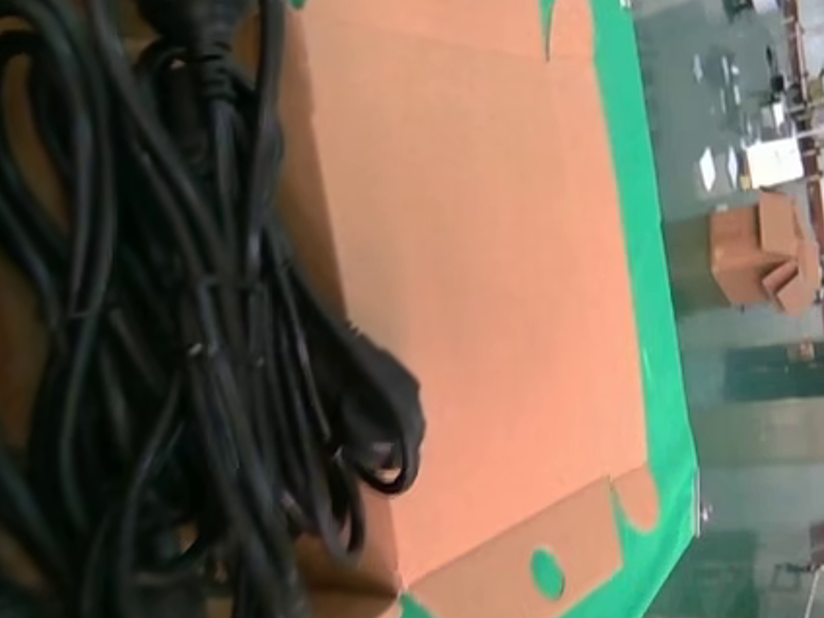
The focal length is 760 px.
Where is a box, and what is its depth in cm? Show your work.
Location: (762, 251)
Opposite edges: (743, 207), (787, 313)
Size in the image = √((787 − 743)² + (313 − 207)²) = 115 px
Physical size ≈ 56.8 cm
Distance = focal length × physical size ÷ size in the image = 760 × 56.8 ÷ 115 = 375.4 cm
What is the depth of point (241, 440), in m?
0.211
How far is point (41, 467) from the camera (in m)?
0.207
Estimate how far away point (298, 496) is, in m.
0.268
